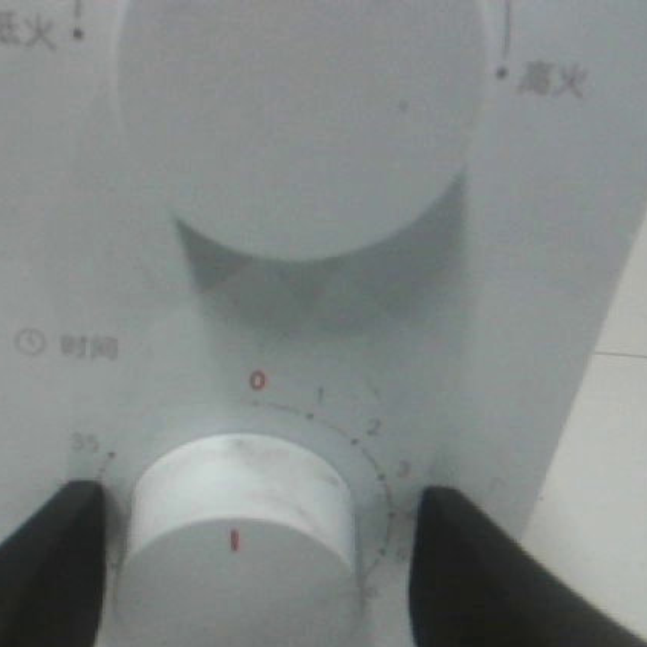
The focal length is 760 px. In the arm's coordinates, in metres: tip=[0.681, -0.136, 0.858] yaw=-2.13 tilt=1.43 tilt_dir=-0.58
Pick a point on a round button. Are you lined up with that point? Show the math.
Round button: pixel (297, 129)
Where the gripper would land, going straight down: (267, 537)
Error right in the image: about -0.006 m (as if seen from straight overhead; perspective puts the point's pixel right of the landing spot)
Error up in the image: about -0.015 m (as if seen from straight overhead; perspective puts the point's pixel above the landing spot)
Image right, in the arm's axes = (cos(yaw), sin(yaw)) = (cos(-2.13), sin(-2.13)) = (-0.531, -0.848)
Image up, in the arm's axes = (-sin(yaw), cos(yaw)) = (0.848, -0.531)
Move = error right * image right + error up * image up = -0.006 * (-0.531, -0.848) + (-0.015) * (0.848, -0.531) = (-0.010, 0.013) m
New position = tip + move = (0.681, -0.136) + (-0.010, 0.013) = (0.671, -0.123) m
Distance to move = sqrt((-0.010)^2 + 0.013^2) = 0.016 m
Lined up (within 0.02 m)? 0.016 < 0.02, so yes
